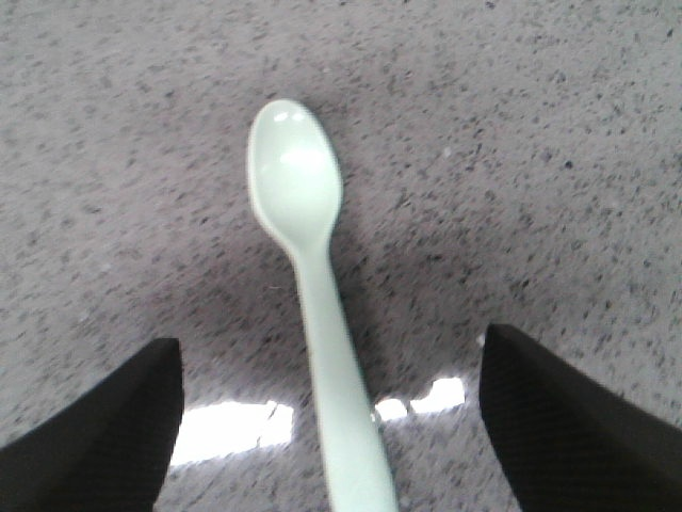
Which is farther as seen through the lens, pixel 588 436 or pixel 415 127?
pixel 415 127

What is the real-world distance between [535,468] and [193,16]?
0.635 feet

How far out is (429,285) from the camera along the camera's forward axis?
0.197 m

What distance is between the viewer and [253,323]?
19.6 centimetres

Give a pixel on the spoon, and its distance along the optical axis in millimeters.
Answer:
(296, 176), 190 millimeters

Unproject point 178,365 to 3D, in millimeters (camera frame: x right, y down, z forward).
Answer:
(-32, 28, 111)

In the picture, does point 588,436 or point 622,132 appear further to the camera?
point 622,132

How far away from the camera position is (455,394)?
0.193 metres

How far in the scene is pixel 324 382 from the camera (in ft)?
0.609

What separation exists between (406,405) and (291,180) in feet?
0.302

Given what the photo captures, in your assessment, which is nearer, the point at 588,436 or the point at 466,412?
the point at 588,436

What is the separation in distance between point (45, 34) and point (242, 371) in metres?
0.153

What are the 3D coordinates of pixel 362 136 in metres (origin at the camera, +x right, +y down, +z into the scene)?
(0.013, -0.037, 0.203)

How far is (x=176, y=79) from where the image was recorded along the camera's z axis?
0.206 metres

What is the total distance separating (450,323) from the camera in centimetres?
19.6

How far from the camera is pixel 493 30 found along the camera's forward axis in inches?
8.14

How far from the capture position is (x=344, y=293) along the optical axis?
197 millimetres

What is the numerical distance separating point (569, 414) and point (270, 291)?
129 millimetres
